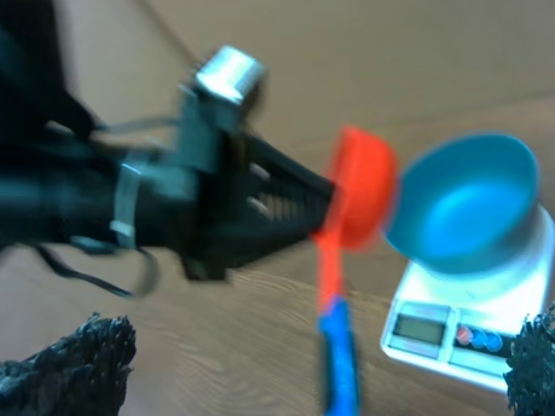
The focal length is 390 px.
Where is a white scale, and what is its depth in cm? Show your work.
Pixel: (457, 313)
Edge pixels: (409, 264), (543, 306)
Size in pixels = √((543 - 409)² + (306 - 264)²) = 140 px
True size ≈ 15.1 cm
Depth = focal length × true size / size in pixels = 390 × 15.1 / 140 = 42.1 cm
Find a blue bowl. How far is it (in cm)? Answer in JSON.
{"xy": [463, 217], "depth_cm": 45.6}
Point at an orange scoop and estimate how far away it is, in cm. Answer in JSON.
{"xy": [363, 169], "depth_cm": 17.9}
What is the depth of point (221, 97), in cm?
22.6
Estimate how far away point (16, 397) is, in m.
0.060
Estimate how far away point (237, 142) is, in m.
0.210
